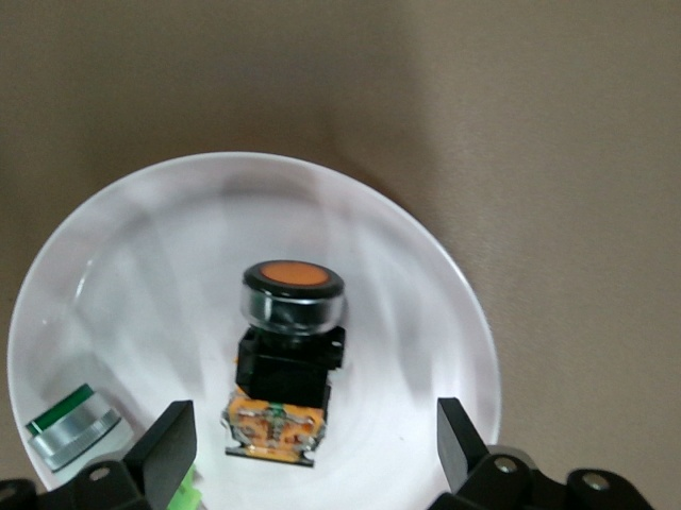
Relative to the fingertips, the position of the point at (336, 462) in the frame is lower.
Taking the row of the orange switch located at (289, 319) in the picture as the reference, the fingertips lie below it.
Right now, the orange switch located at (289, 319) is 5.3 centimetres from the gripper tips.
